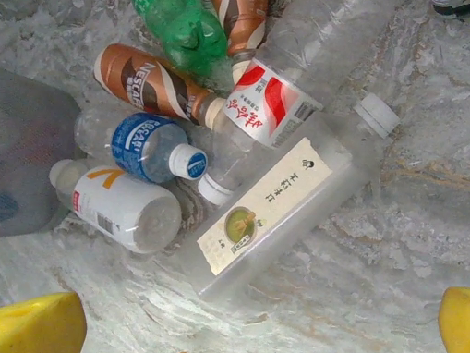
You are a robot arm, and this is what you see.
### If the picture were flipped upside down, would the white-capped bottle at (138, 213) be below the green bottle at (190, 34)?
no

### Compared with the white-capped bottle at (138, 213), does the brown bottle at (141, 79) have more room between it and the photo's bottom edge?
yes

